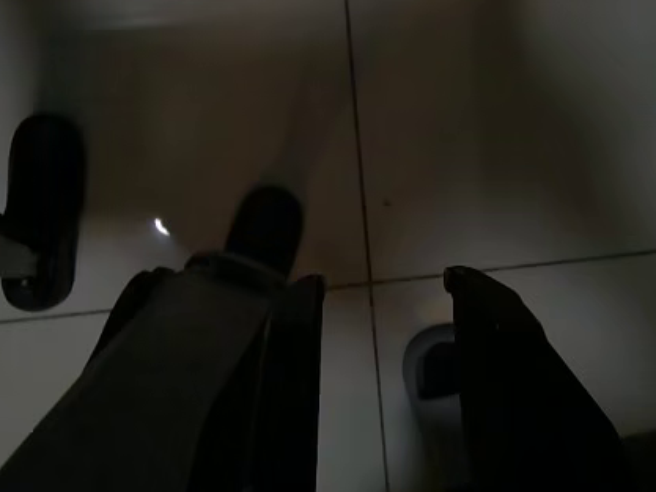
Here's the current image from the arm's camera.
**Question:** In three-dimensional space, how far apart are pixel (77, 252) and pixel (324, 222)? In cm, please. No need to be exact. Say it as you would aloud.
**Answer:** Twenty-six centimetres

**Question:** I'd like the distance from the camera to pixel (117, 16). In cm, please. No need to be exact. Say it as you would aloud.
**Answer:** Sixty-one centimetres

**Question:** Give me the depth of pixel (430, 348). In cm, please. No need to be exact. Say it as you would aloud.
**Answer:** Sixty-nine centimetres

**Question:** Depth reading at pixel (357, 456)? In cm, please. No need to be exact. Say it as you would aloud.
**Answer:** Seventy-two centimetres

